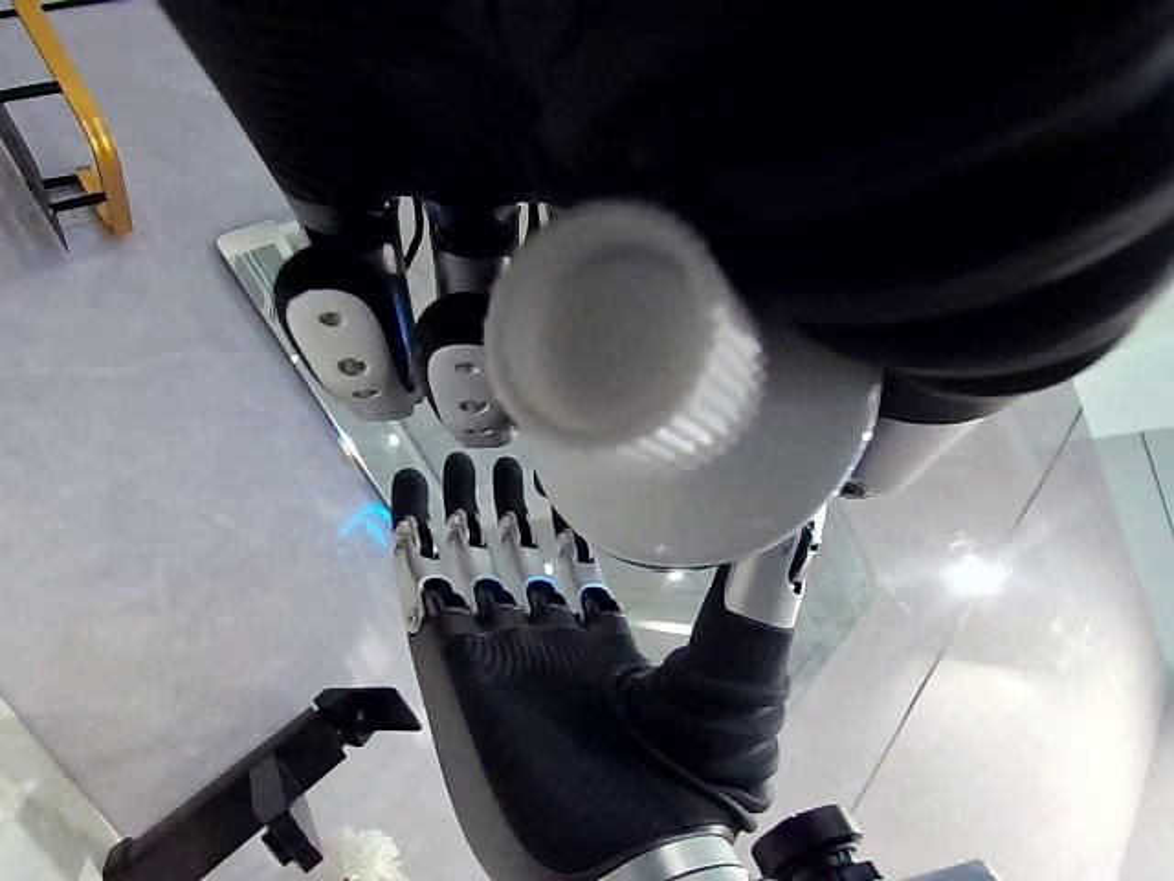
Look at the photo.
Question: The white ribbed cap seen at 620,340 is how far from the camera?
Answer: Close to 2.4 in.

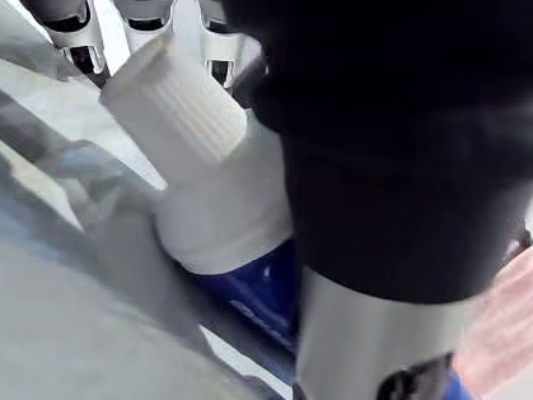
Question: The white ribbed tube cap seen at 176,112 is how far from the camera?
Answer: Close to 3.2 in.

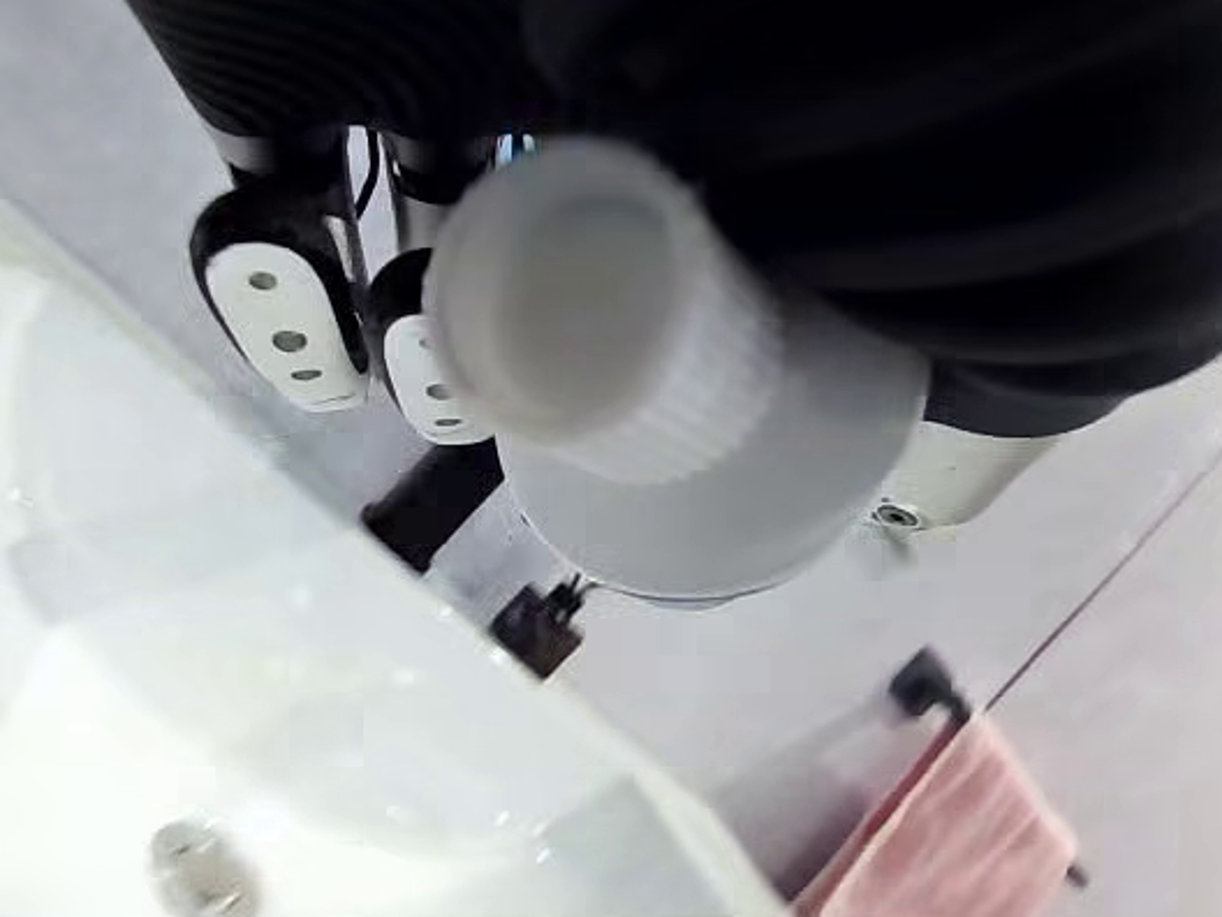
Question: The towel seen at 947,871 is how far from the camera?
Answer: Close to 24.7 in.

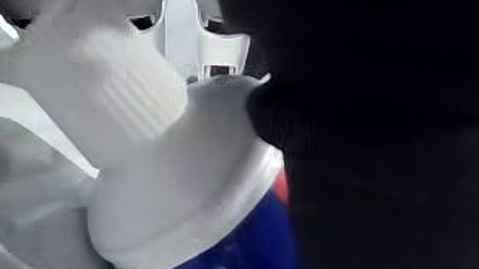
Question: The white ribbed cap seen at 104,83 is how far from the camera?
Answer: Close to 3.3 in.

